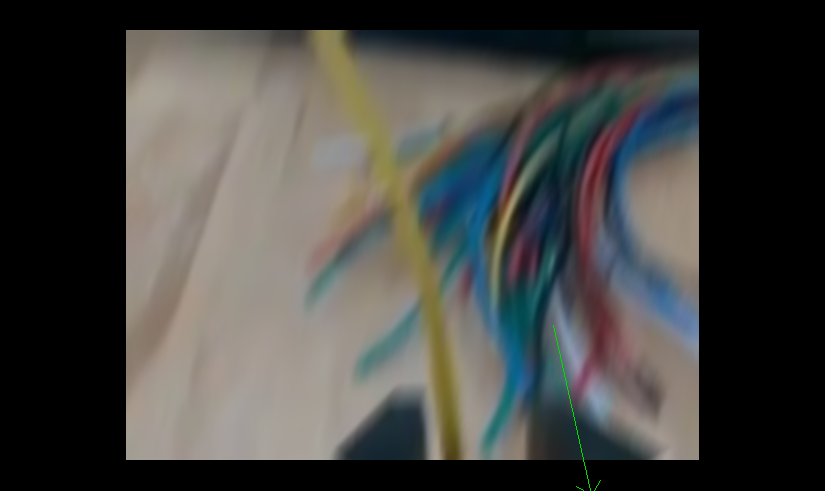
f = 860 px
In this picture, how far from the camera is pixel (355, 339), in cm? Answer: Roughly 23.0cm
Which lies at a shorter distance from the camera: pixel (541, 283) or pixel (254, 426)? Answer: Pixel (254, 426)
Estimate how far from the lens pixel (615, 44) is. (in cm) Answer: Roughly 36.8cm
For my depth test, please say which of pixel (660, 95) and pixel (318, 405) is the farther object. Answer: Pixel (660, 95)
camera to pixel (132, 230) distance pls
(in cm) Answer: Roughly 25.6cm
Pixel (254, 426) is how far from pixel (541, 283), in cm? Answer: Roughly 9.2cm
